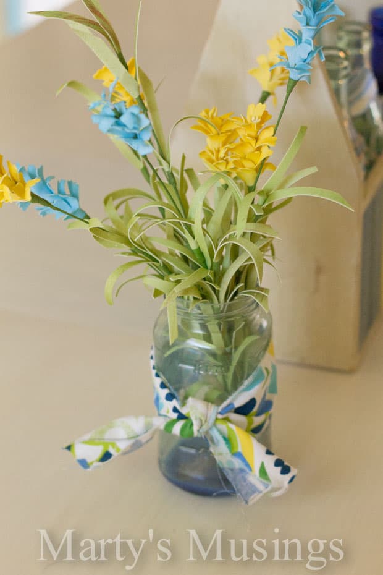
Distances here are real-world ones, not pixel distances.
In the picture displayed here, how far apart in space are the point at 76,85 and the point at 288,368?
412 millimetres

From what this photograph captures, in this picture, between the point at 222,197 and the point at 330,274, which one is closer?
the point at 222,197

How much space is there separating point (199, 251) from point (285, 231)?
0.23 m

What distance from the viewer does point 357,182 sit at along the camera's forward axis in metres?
0.73

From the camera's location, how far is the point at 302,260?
786mm

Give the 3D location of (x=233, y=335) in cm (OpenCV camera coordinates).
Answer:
(4, 4, 60)

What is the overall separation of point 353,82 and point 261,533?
1.72 ft

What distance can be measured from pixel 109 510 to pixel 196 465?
0.28ft

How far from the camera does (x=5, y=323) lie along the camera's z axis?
93 cm

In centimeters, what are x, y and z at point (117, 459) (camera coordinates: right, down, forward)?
(-7, 17, 69)

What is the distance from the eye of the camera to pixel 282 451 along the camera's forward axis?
687 millimetres

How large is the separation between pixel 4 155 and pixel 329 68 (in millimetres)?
436

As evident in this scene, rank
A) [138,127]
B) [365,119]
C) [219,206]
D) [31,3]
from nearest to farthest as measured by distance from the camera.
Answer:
[138,127] → [219,206] → [365,119] → [31,3]

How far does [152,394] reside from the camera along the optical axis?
78 cm

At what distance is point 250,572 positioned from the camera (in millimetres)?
556

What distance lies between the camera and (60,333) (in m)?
0.91

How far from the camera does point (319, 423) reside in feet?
2.38

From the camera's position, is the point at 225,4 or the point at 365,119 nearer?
the point at 225,4

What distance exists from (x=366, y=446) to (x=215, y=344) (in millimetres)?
209

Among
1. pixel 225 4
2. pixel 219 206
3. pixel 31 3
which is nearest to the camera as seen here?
pixel 219 206

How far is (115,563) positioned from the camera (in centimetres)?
56

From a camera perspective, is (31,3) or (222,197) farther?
(31,3)

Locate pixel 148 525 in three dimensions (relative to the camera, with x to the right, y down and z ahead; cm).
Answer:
(-4, 20, 60)
